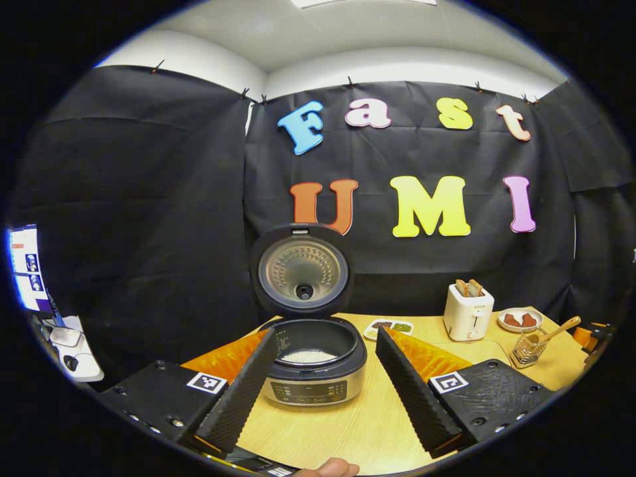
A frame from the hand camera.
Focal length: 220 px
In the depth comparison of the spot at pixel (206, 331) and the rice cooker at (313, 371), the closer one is the rice cooker at (313, 371).
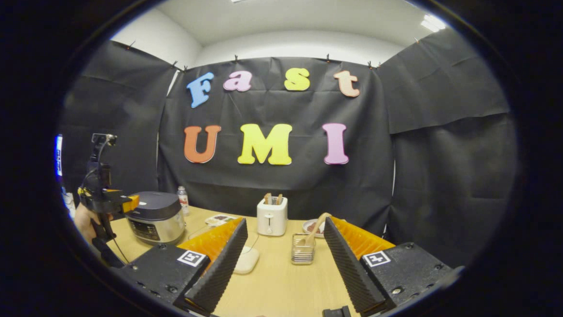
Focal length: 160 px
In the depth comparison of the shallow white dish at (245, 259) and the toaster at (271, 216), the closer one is the shallow white dish.
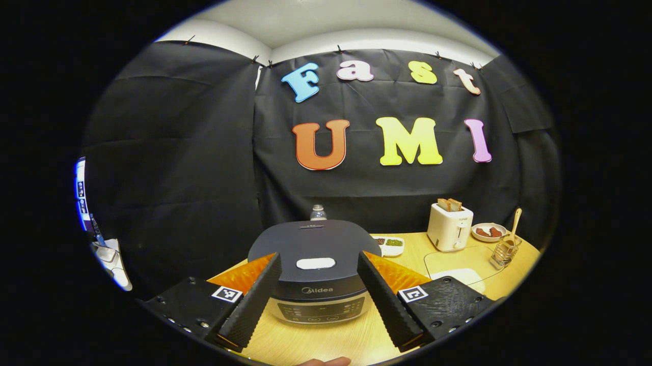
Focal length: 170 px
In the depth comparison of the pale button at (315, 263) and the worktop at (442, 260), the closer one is the pale button.
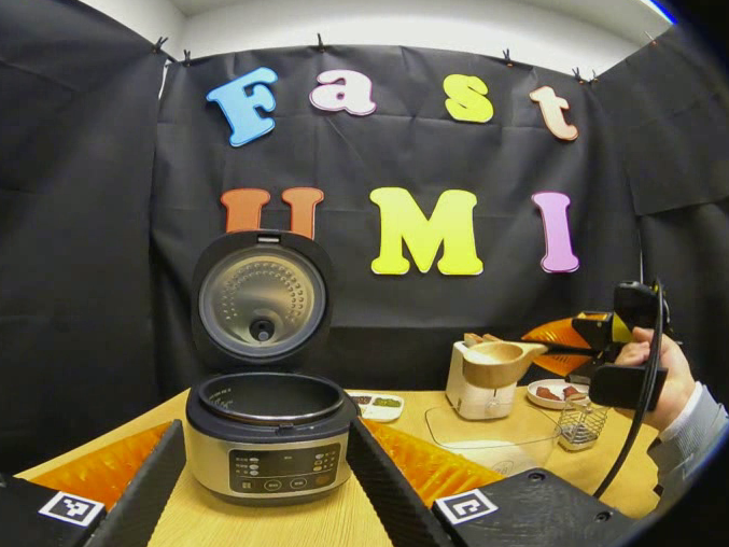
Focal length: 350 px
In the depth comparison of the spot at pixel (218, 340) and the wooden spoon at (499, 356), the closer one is the wooden spoon at (499, 356).
